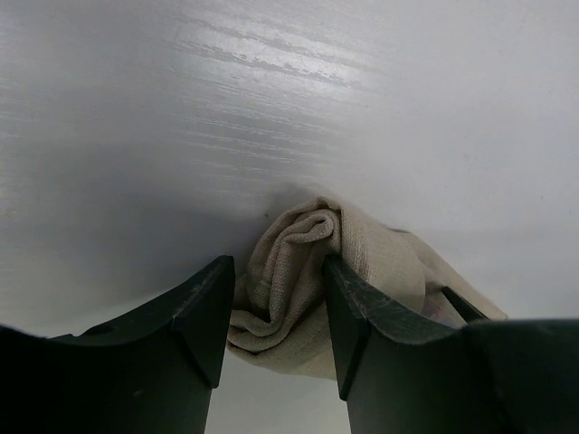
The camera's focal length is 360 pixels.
Would you say the spot at (56, 30) sits under 13cm away from the camera? (Y/N)
Y
Could you tell me how far apart the spot at (90, 286) and the spot at (143, 160) really are? Roughly is fine.
roughly 5cm
In this picture, how far from the camera is the spot at (143, 160)? Roughly is fine.
The depth is 12cm.
depth of the spot at (90, 286)
Roughly is fine.
It's roughly 13cm from the lens.
is the spot at (41, 296) nearer to camera compared to the spot at (411, 204)
(Y/N)
Y
